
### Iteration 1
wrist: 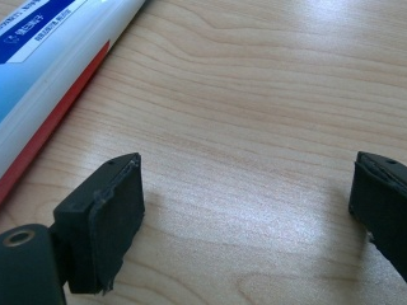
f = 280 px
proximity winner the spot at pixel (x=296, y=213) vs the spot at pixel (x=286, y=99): The spot at pixel (x=296, y=213)
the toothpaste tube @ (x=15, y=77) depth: 10 centimeters
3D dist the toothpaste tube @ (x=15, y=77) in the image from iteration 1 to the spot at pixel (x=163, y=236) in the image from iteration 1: 8 centimeters

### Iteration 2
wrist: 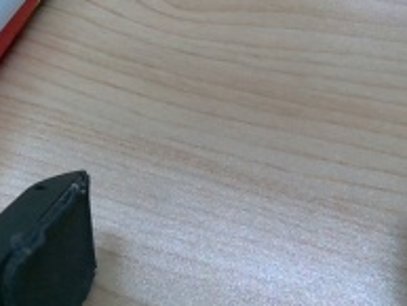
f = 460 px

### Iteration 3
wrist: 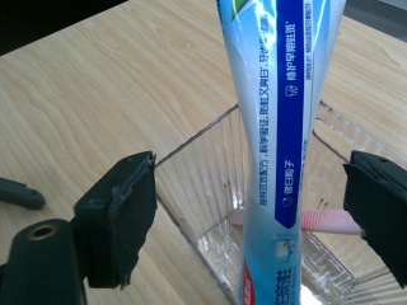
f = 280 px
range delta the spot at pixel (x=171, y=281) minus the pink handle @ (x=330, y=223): 6 centimeters
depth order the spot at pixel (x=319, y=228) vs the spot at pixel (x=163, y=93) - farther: The spot at pixel (x=163, y=93)
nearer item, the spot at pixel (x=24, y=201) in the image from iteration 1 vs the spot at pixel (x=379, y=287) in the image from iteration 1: The spot at pixel (x=379, y=287) in the image from iteration 1
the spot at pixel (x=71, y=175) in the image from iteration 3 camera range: 27 centimeters
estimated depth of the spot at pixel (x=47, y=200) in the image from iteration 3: 26 centimeters
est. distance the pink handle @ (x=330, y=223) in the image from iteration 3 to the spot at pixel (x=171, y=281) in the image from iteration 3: 12 centimeters
